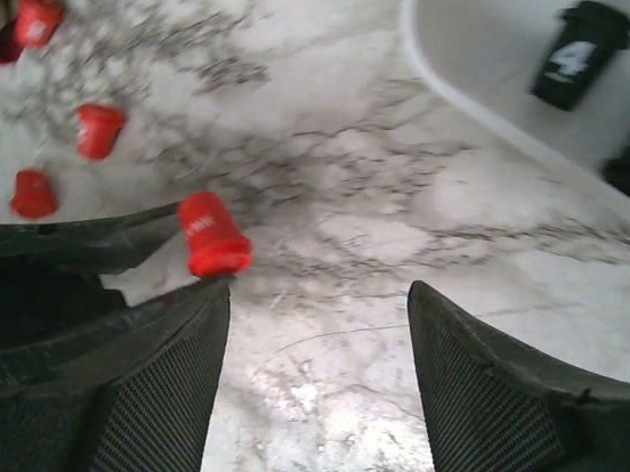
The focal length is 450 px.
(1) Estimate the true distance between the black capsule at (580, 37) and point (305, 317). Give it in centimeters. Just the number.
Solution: 21.7
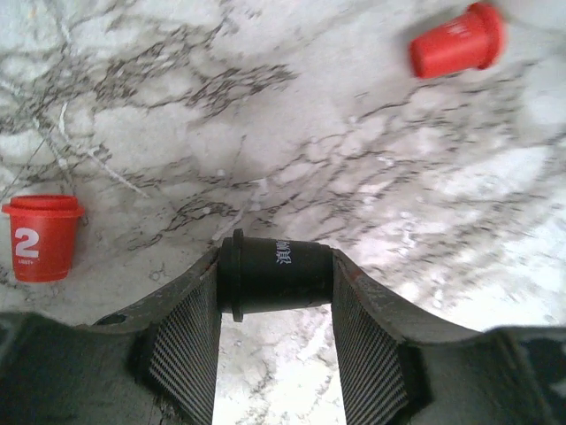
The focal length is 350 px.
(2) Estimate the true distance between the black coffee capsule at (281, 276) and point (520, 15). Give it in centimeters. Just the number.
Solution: 22.9
